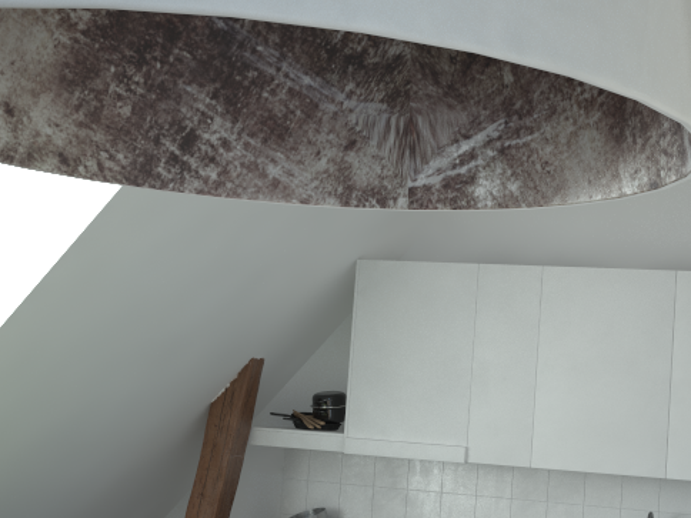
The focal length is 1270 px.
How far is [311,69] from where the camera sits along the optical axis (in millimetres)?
1350

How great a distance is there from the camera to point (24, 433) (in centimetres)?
491

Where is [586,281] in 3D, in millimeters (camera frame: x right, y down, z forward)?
(1069, 101, 5557)

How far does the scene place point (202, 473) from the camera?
597cm

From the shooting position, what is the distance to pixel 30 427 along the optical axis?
193 inches

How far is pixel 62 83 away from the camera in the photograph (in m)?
1.27

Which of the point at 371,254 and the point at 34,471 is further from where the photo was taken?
the point at 371,254

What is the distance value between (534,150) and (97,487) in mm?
4853

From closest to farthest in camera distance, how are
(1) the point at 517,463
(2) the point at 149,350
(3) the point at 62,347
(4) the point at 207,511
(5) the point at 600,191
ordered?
(5) the point at 600,191 → (3) the point at 62,347 → (2) the point at 149,350 → (1) the point at 517,463 → (4) the point at 207,511

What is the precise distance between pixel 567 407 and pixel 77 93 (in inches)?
177

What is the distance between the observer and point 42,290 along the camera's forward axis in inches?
168

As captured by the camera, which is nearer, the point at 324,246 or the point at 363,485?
the point at 324,246

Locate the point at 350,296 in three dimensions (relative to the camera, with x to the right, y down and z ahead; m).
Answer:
(0.03, 0.18, 6.28)

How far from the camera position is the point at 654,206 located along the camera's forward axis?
19.5 feet

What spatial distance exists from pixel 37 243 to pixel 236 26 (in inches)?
119

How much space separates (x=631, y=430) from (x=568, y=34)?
4.87 m

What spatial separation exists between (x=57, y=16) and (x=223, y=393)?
189 inches

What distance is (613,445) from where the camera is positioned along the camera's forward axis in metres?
5.42

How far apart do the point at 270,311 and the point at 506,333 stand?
1.06m

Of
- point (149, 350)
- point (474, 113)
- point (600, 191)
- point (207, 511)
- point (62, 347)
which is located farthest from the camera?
point (207, 511)

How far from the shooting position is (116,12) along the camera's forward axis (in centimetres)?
130

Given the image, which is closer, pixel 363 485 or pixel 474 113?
pixel 474 113

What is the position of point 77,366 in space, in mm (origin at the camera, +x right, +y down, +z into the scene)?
(-987, 400, 4814)
